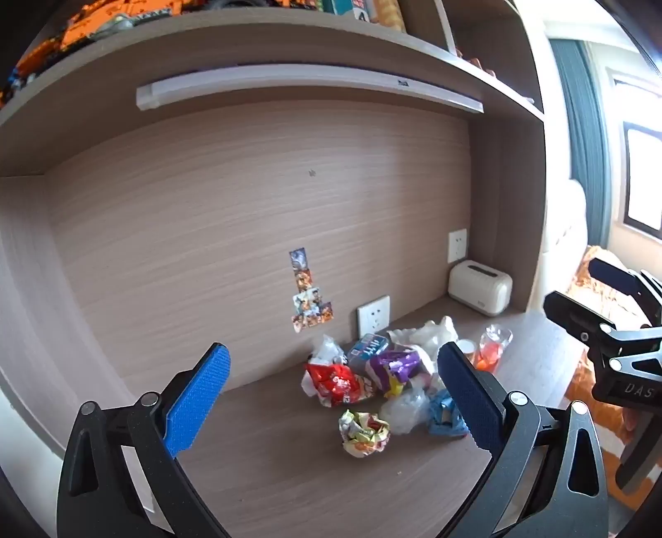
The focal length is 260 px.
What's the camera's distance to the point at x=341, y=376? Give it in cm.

40.3 cm

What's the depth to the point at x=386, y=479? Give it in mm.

270 mm

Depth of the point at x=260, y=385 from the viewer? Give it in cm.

46.3 cm

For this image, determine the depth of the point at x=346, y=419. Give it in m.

0.327 m

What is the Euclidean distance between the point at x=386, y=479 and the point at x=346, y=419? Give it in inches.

4.4 in

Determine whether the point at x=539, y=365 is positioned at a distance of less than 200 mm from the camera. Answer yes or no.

No

